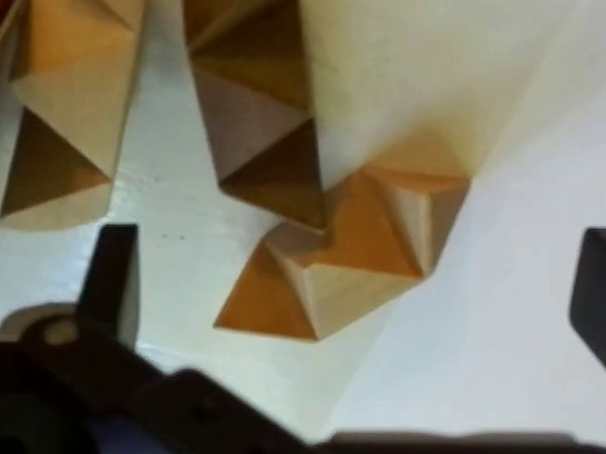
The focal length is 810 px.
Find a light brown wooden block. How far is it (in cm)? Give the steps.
Pixel: (345, 267)
Edges: (241, 329), (462, 174)
Size in pixels = sqrt((462 - 241)**2 + (329 - 174)**2) = 270 px
True size ~ 6.3 cm
Distance = focal length * true size / size in pixels = 810 * 6.3 / 270 = 18.9 cm
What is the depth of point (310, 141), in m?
0.174
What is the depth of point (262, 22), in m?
0.155
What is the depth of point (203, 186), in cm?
19.4
